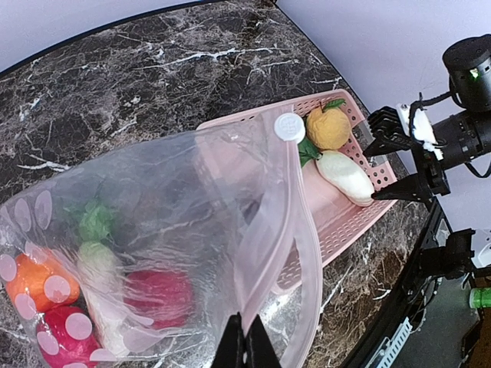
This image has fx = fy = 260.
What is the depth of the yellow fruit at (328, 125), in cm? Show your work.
Real span: about 6.6 cm
Edges: (327, 109), (330, 150)
Span in the image = sqrt((330 - 327)^2 + (150 - 109)^2) = 41 px
Distance = focal length * real span / span in the image = 260 * 6.6 / 41 = 41.9 cm
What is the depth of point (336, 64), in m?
0.615
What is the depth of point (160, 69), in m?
0.384
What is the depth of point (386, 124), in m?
0.216
